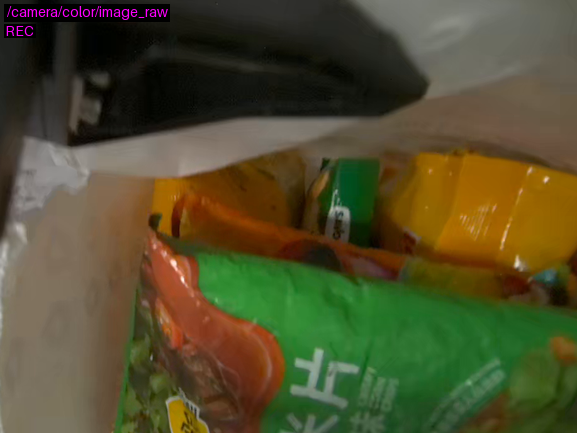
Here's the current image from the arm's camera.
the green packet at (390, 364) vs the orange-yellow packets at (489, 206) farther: the orange-yellow packets
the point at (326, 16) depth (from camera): 0.071 metres
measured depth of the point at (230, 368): 0.119 metres
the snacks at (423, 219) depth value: 0.185 metres
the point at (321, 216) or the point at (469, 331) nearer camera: the point at (469, 331)
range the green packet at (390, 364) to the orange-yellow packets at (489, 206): 0.080 metres
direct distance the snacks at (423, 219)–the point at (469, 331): 0.066 metres
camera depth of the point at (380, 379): 0.120 metres
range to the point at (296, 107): 0.099 metres
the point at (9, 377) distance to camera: 0.092 metres
